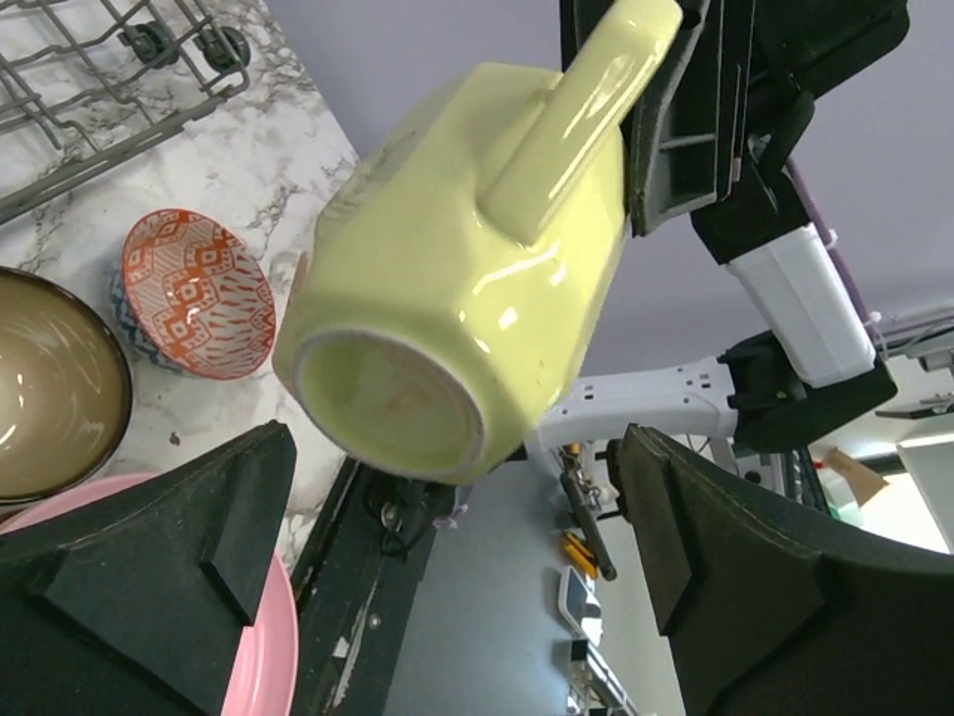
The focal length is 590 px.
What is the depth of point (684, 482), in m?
0.110
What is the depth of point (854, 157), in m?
0.648
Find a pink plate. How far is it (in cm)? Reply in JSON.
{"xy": [266, 660], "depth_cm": 35.2}
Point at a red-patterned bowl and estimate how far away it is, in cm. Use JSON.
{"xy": [197, 291], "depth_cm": 42.9}
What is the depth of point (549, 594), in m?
0.863
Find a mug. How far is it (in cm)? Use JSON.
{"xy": [449, 294], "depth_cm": 11.3}
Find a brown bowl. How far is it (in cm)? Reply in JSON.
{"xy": [64, 369], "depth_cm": 31.3}
